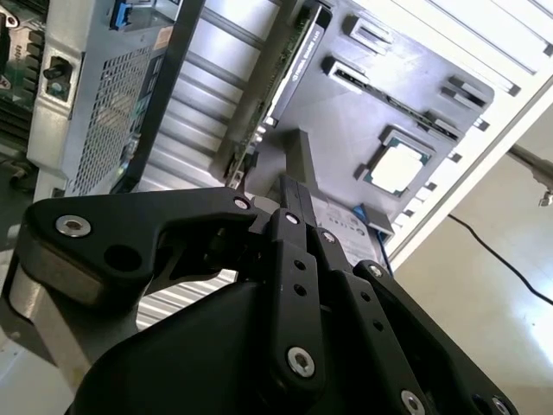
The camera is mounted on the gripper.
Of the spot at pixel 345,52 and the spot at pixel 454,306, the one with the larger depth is the spot at pixel 454,306.
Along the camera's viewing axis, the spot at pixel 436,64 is 309 millimetres out.
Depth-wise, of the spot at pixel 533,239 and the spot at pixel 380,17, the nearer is the spot at pixel 380,17.
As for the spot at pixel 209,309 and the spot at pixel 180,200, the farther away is the spot at pixel 180,200.
